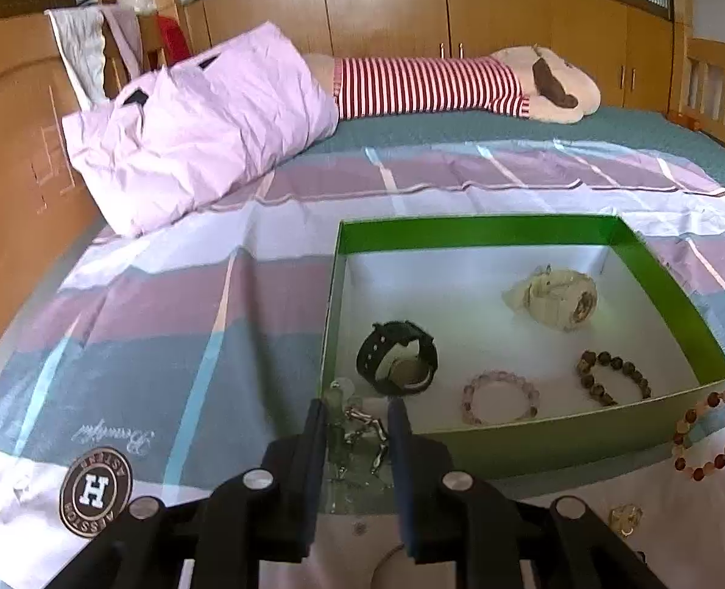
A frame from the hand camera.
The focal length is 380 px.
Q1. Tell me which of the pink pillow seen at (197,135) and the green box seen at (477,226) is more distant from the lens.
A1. pink pillow

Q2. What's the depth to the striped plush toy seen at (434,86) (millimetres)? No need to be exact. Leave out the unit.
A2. 873

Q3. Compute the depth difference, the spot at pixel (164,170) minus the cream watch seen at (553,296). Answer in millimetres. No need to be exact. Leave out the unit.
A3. 234

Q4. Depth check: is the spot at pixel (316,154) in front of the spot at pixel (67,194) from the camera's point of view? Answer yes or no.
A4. No.

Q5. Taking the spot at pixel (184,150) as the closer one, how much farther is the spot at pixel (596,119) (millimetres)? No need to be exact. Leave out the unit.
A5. 358

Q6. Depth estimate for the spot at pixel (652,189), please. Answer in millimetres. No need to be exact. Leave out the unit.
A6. 509

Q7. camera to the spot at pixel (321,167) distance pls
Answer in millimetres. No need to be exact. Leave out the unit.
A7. 633

